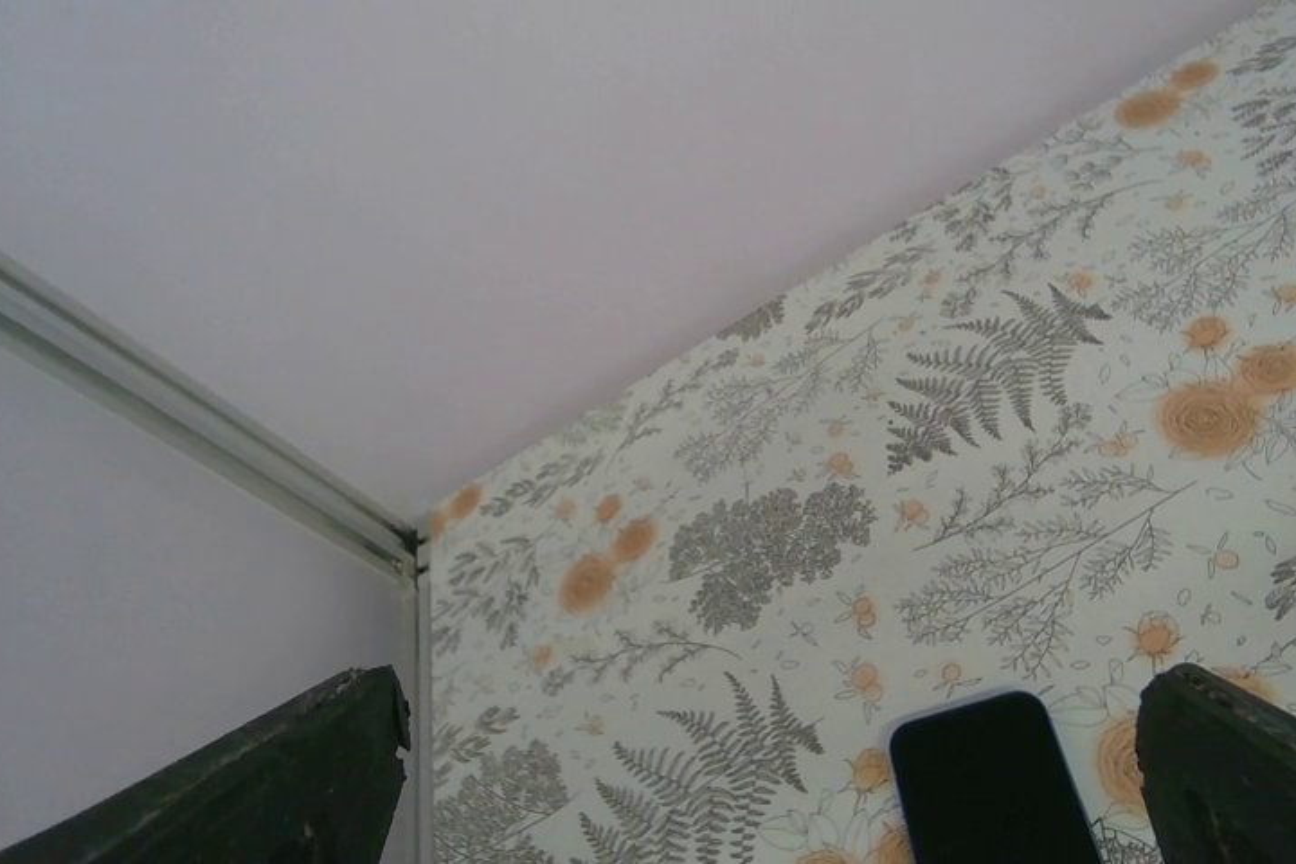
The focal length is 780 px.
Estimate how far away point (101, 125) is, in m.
0.401
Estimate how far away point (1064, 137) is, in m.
0.551
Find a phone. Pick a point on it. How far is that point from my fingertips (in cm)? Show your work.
Where the fingertips would meet: pixel (768, 711), depth ≈ 9.5 cm
Phone: pixel (990, 805), depth ≈ 32.2 cm
Ahead = object depth - fingertip depth = 32.2 - 9.5 = 22.7 cm
Right of the fingertips ≈ 9.7 cm
Down from the fingertips ≈ 12.2 cm
Distance = sqrt(ahead^2 + right^2 + down^2) = sqrt(22.7^2 + 9.7^2 + 12.2^2) = 27.5 cm
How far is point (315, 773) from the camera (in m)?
0.077
